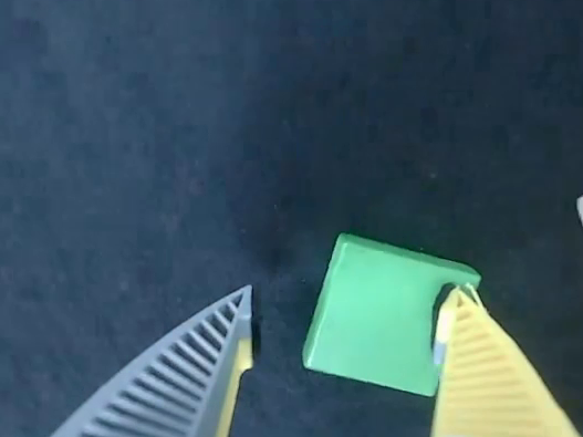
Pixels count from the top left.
Question: From the camera, how far is pixel (86,34)? In inches, please. Roughly is fine. Tell me briefly.
Answer: About 5 inches.

Question: distance camera the green square at (391,314)
In inches, please. Roughly is fine. Tell me briefly.
Answer: Approximately 5 inches.

Question: Based on this photo, what's the distance between the green square at (391,314) and pixel (475,18)? In inches, please. Roughly is fine. Tell me briefly.
Answer: Roughly 3 inches in a straight line.

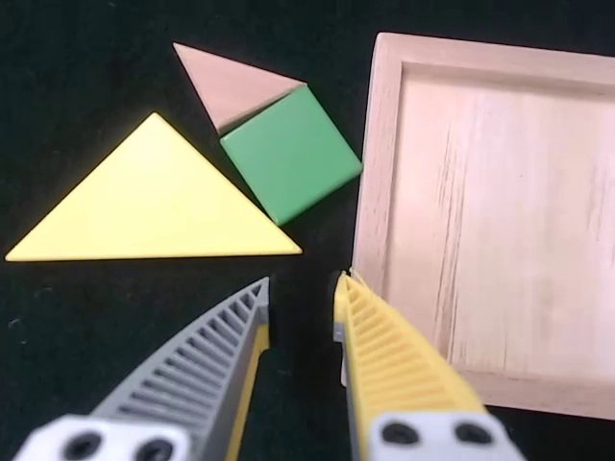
Question: From the camera, how far is the green square at (288,163)? In inches, please. Roughly is fine. Tell me briefly.
Answer: About 6 inches.

Question: distance camera pixel (302,443)
In inches, please. Roughly is fine. Tell me briefly.
Answer: Approximately 6 inches.

Question: Based on this photo, what's the distance between pixel (152,103) and pixel (223,83)? In inches, please. Roughly is fine. Tell me briefly.
Answer: Roughly 1 inch in a straight line.

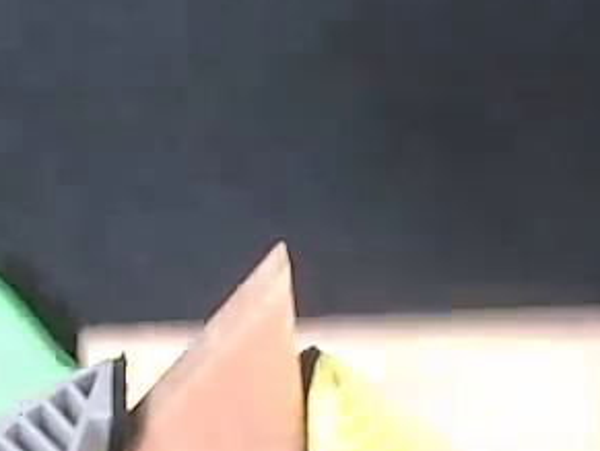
Question: From the camera, how far is pixel (13,213)? In inches, please. Roughly is fine. Tell me briefly.
Answer: About 8 inches.

Question: distance camera pixel (213,244)
In inches, please. Roughly is fine. Tell me briefly.
Answer: Approximately 8 inches.

Question: Based on this photo, what's the distance between pixel (594,260) and pixel (572,48)? In inches, please. Roughly is fine. Tell me briefly.
Answer: Roughly 2 inches in a straight line.

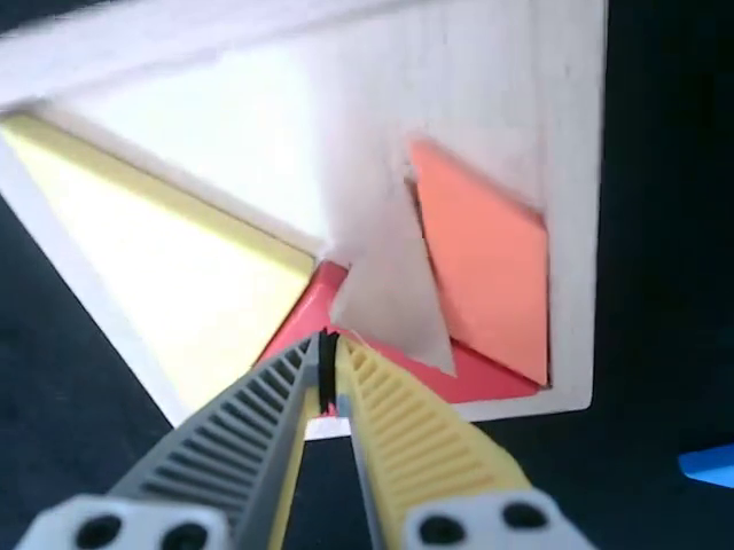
Question: From the camera, how far is pixel (688,352)? In inches, please. Roughly is fine. Tell me briefly.
Answer: About 6 inches.

Question: distance camera the square tray at (571,173)
In inches, please. Roughly is fine. Tell me briefly.
Answer: Approximately 5 inches.

Question: Based on this photo, what's the distance between the square tray at (571,173) and pixel (383,87)? In inches, please. Roughly is fine. Tell me briefly.
Answer: Roughly 2 inches in a straight line.

